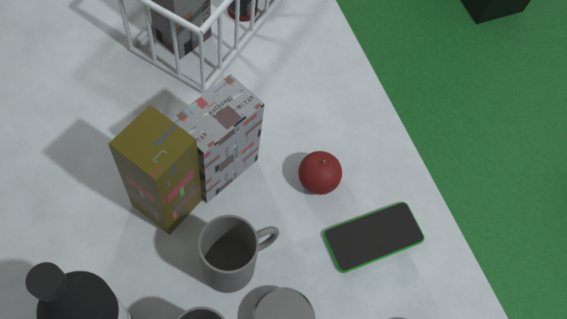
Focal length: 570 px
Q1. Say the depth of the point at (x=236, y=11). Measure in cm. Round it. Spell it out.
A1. Eighty-seven centimetres.

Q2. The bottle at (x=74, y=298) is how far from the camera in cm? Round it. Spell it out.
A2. Fifty-three centimetres.

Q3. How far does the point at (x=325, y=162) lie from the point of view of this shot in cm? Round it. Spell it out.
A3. Eighty-three centimetres.

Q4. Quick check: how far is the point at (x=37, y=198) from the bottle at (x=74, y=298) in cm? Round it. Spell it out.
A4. Thirty-five centimetres.

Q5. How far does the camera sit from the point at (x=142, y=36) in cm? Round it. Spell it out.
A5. Ninety-six centimetres.

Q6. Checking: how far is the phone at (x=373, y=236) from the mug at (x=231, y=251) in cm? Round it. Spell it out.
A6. Twenty-one centimetres.

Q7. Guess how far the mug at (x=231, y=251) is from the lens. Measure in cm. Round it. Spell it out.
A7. Eighty-one centimetres.

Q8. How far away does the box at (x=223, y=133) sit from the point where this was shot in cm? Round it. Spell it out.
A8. Seventy-one centimetres.

